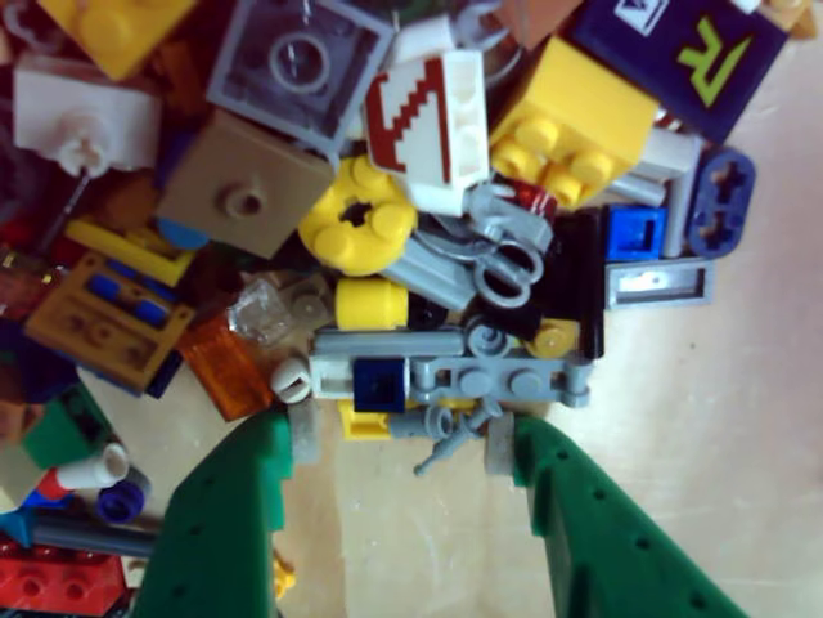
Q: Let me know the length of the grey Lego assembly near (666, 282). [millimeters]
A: 21 mm
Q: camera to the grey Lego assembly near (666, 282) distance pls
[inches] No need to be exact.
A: 3 in
